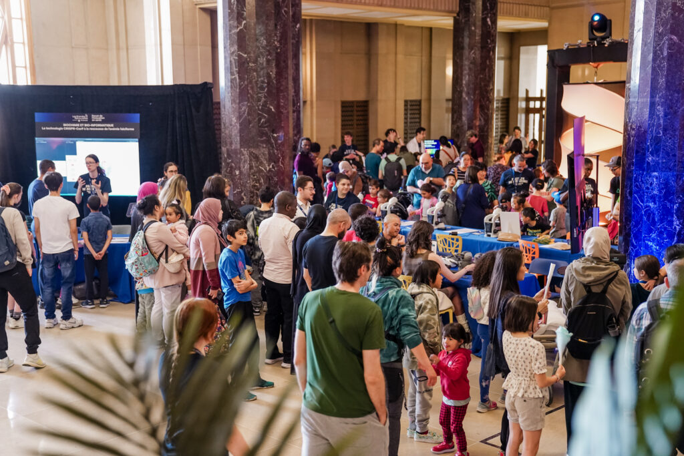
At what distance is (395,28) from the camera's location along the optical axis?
18891 mm

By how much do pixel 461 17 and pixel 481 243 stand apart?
970 cm

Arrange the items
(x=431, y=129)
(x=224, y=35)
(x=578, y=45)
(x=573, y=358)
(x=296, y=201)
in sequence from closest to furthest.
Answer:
(x=573, y=358), (x=296, y=201), (x=224, y=35), (x=578, y=45), (x=431, y=129)

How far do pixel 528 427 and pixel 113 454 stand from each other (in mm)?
3610

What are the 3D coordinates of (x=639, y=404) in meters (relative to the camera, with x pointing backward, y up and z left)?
(-0.51, -0.13, -0.21)

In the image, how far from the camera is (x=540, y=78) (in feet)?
72.4

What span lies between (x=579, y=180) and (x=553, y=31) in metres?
13.2

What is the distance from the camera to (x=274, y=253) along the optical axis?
6.23 metres

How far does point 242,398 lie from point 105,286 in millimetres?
8258

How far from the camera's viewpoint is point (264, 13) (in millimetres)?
9766

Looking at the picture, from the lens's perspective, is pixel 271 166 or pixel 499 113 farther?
pixel 499 113

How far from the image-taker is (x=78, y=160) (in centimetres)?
1045

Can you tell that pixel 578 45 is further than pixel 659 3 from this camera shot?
Yes

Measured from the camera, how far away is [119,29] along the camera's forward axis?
13703 mm

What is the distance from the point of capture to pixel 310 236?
565 cm

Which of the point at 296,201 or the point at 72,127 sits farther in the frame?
the point at 72,127

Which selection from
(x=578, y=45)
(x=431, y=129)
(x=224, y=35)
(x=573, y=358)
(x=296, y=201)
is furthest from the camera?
(x=431, y=129)

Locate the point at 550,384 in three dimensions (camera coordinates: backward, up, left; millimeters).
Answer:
(-3953, -856, -1140)

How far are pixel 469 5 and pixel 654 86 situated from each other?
1005cm

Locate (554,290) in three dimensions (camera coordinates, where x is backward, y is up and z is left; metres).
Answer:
(-7.36, -0.63, -2.16)

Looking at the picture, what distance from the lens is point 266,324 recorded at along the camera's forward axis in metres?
6.39

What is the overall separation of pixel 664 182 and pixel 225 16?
598 centimetres

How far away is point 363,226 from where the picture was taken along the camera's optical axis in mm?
5172
